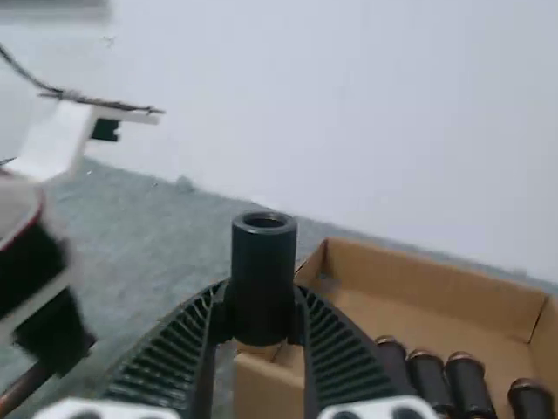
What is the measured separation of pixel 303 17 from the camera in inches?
15.89

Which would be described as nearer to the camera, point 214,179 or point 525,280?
point 525,280

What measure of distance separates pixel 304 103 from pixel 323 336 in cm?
36.4

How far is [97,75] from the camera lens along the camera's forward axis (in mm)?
526

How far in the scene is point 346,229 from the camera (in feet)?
1.472

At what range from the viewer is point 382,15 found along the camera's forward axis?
0.376 meters

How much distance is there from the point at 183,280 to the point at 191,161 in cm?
22.4

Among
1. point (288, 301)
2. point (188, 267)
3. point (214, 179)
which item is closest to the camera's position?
point (288, 301)

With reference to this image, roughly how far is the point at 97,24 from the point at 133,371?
54.5 cm

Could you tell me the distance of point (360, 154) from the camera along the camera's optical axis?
42.0 cm

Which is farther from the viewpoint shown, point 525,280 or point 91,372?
point 525,280

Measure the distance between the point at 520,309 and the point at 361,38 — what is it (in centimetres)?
27.9

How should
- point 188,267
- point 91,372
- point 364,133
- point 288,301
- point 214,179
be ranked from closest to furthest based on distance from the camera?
1. point 288,301
2. point 91,372
3. point 188,267
4. point 364,133
5. point 214,179

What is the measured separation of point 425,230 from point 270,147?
0.196 metres

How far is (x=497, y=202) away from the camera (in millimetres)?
383

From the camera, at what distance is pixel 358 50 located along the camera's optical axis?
39.2cm

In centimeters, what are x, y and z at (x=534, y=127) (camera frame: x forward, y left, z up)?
(35.4, -22.2, 7.5)

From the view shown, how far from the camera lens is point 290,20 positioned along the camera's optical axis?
0.409 m

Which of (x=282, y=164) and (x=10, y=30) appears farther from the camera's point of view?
(x=10, y=30)

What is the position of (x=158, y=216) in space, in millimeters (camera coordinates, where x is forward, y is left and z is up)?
(434, 143, -7)

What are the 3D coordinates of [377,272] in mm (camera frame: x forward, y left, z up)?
(314, -72, -50)

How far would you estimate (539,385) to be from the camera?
0.735 feet

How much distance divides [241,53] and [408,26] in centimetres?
17.9
